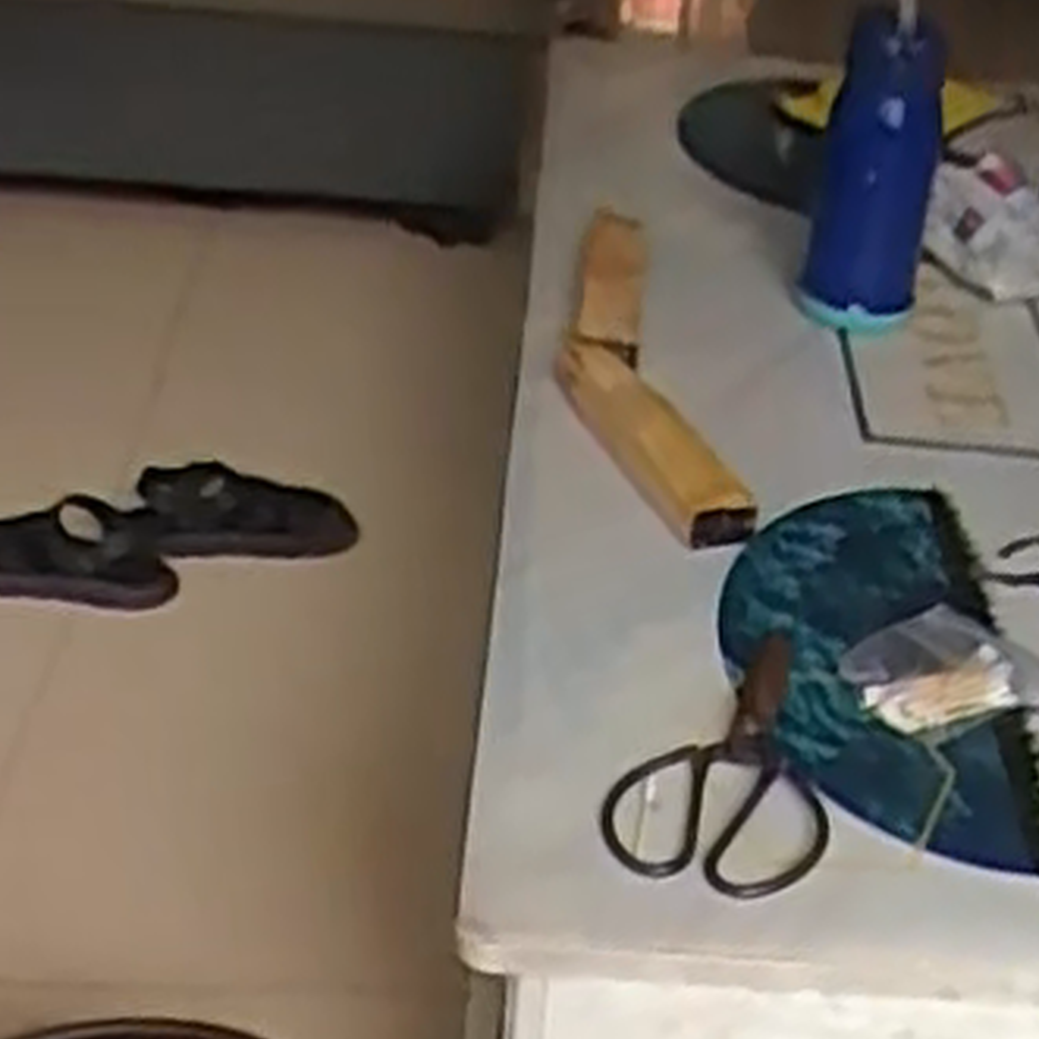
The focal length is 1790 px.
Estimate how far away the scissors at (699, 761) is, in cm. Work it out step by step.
Edge pixels: (599, 831), (792, 645)
Physical size across the view ≈ 12.6 cm
Apparent size = √((792 - 599)² + (831 - 645)²) = 268 px
Depth = focal length × physical size / apparent size = 1790 × 12.6 / 268 = 84.2 cm
